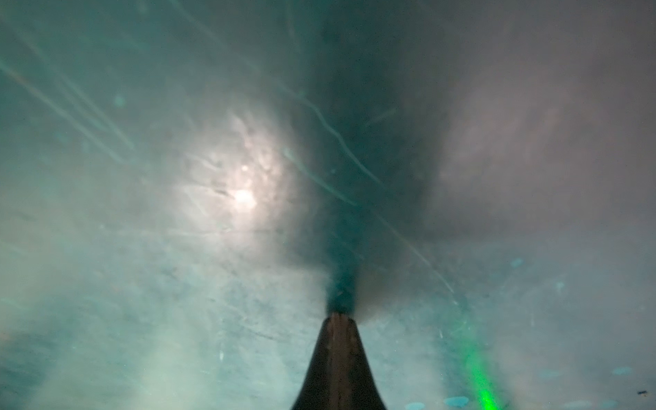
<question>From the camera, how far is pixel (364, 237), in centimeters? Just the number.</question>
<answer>6.9</answer>
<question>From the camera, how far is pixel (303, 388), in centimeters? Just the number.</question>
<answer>6.6</answer>
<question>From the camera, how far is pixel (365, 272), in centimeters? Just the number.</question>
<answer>7.8</answer>
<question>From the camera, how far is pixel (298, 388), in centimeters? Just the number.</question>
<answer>14.6</answer>
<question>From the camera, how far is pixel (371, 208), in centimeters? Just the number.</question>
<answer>6.3</answer>
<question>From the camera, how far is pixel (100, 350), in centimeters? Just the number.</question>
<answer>12.4</answer>
